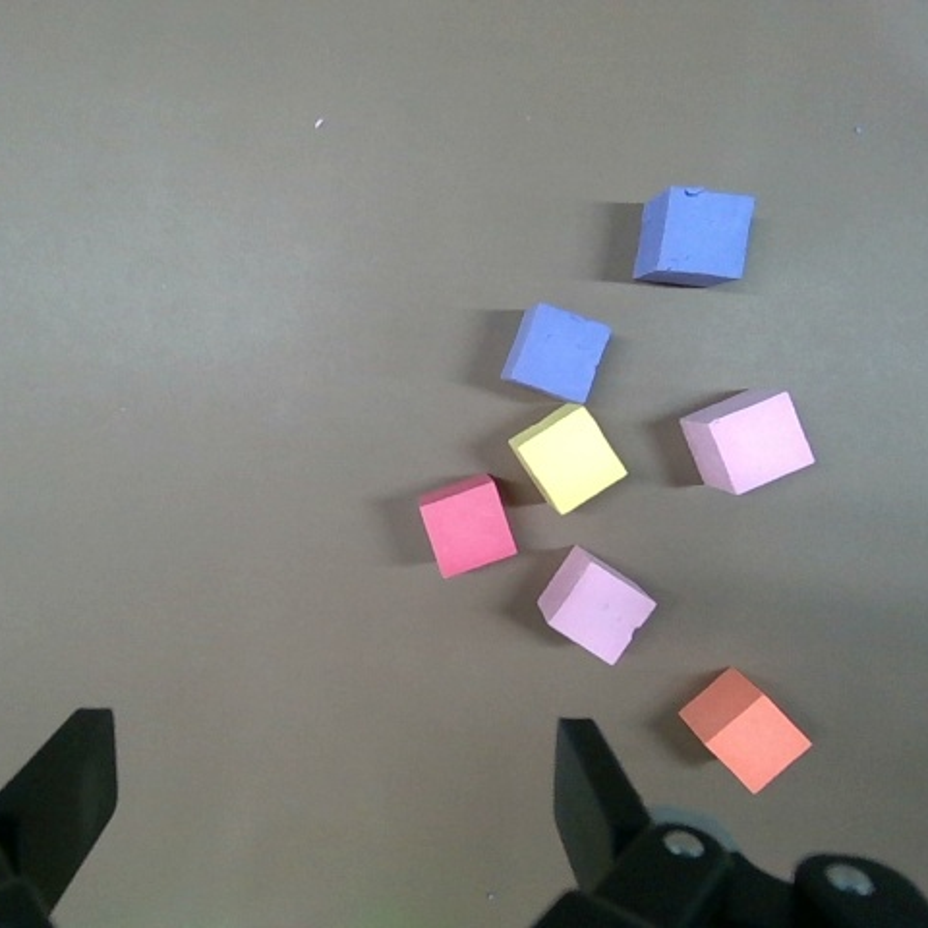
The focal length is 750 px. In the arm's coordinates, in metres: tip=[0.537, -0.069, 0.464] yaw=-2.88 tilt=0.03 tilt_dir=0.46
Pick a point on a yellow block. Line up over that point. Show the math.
Yellow block: pixel (563, 453)
Where the gripper would land: (390, 493)
Gap right in the picture ~ 0.133 m
Gap up in the picture ~ 0.035 m
Picture right, in the arm's axes = (cos(yaw), sin(yaw)) = (cos(-2.88), sin(-2.88)) = (-0.966, -0.259)
Picture up, in the arm's axes = (-sin(yaw), cos(yaw)) = (0.259, -0.966)
Move = gap right * picture right + gap up * picture up = 0.133 * (-0.966, -0.259) + 0.035 * (0.259, -0.966) = (-0.119, -0.068) m
Goal = tip + move = (0.537, -0.069) + (-0.119, -0.068) = (0.418, -0.137) m
Length of the move = sqrt((-0.119)**2 + (-0.068)**2) = 0.137 m
Lined up before moving (within 0.02 m)? 0.137 >= 0.02, so no
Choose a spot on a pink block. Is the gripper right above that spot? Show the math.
Pink block: pixel (590, 600)
Where the gripper would land: (390, 493)
Gap right in the picture ~ 0.155 m
Gap up in the picture ~ -0.079 m
Picture right, in the arm's axes = (cos(yaw), sin(yaw)) = (cos(-2.88), sin(-2.88)) = (-0.966, -0.259)
Picture up, in the arm's axes = (-sin(yaw), cos(yaw)) = (0.259, -0.966)
Move = gap right * picture right + gap up * picture up = 0.155 * (-0.966, -0.259) + (-0.079) * (0.259, -0.966) = (-0.170, 0.036) m
Goal = tip + move = (0.537, -0.069) + (-0.170, 0.036) = (0.367, -0.033) m
Length of the move = sqrt((-0.170)**2 + 0.036**2) = 0.174 m
Lined up (within 0.02 m)? 0.174 >= 0.02, so no
